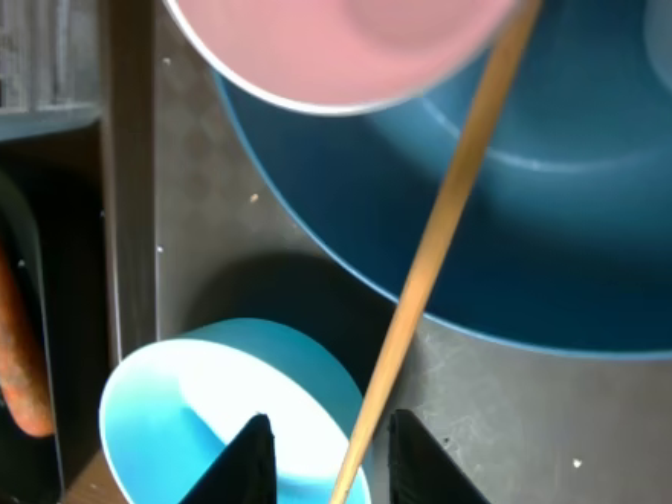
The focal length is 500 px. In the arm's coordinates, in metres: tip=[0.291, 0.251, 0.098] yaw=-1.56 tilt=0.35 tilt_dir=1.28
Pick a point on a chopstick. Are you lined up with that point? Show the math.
Chopstick: pixel (489, 109)
Where the gripper would land: (377, 347)
Gap right in the picture ≈ 0.022 m
Gap up in the picture ≈ 0.063 m
Picture right, in the arm's axes = (cos(yaw), sin(yaw)) = (cos(-1.56), sin(-1.56)) = (0.011, -1.000)
Picture up, in the arm's axes = (-sin(yaw), cos(yaw)) = (1.000, 0.011)
Move = gap right · picture right + gap up · picture up = 0.022 · (0.011, -1.000) + 0.063 · (1.000, 0.011) = (0.063, -0.021) m
New position = tip + move = (0.291, 0.251) + (0.063, -0.021) = (0.354, 0.230) m
Length of the move = √(0.063² + (-0.021)²) = 0.066 m
Lined up (within 0.02 m)? 0.066 ≥ 0.02, so no
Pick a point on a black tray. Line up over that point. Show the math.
Black tray: pixel (42, 214)
Where the gripper would land: (377, 347)
Gap right in the picture ≈ -0.145 m
Gap up in the picture ≈ 0.022 m
Picture right, in the arm's axes = (cos(yaw), sin(yaw)) = (cos(-1.56), sin(-1.56)) = (0.011, -1.000)
Picture up, in the arm's axes = (-sin(yaw), cos(yaw)) = (1.000, 0.011)
Move = gap right · picture right + gap up · picture up = -0.145 · (0.011, -1.000) + 0.022 · (1.000, 0.011) = (0.020, 0.145) m
New position = tip + move = (0.291, 0.251) + (0.020, 0.145) = (0.311, 0.396) m
Length of the move = √(0.020² + 0.145²) = 0.146 m
Lined up before the move (within 0.02 m)? 0.146 ≥ 0.02, so no
